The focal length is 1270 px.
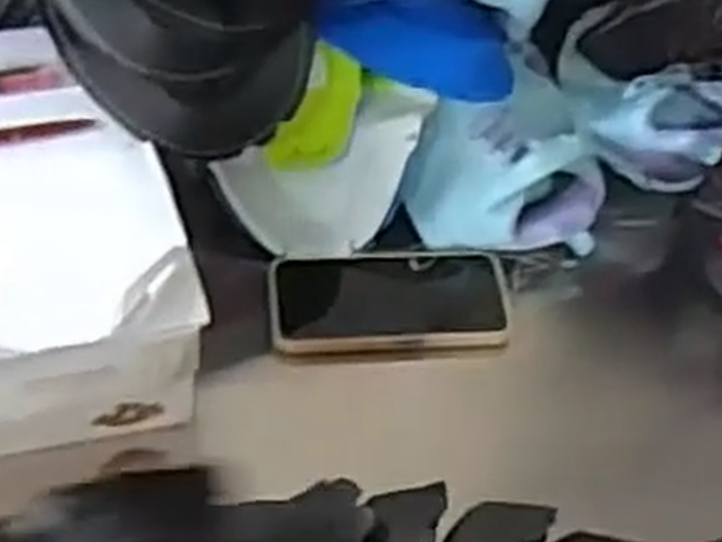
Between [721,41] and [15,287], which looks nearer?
[15,287]

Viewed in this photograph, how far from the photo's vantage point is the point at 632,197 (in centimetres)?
97.9

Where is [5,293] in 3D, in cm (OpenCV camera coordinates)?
(-20.3, 1.3, 73.0)

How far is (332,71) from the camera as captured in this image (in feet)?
2.97

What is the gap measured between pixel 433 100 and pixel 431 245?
0.10 m

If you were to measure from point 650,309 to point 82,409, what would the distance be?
461mm

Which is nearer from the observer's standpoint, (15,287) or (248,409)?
(15,287)

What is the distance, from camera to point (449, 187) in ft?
3.01

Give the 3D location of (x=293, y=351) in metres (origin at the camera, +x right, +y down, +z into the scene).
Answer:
(-0.045, 0.054, 0.857)

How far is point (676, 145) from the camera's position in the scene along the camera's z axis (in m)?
0.92

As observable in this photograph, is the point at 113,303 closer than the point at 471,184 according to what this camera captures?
Yes

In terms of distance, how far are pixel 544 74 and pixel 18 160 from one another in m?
0.42

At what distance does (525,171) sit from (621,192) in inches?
5.19

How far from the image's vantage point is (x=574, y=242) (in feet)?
2.94

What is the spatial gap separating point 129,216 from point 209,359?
0.445 ft

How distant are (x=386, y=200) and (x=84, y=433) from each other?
0.876ft

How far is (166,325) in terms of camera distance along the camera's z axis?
732 millimetres

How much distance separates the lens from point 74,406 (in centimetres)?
75.1

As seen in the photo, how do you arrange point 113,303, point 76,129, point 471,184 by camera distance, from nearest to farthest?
point 113,303
point 76,129
point 471,184

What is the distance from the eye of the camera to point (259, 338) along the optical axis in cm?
88.0

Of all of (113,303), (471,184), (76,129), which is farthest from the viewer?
(471,184)

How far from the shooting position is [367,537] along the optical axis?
0.56 meters

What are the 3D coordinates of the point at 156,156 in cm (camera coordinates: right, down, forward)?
(-13.2, -7.4, 82.4)
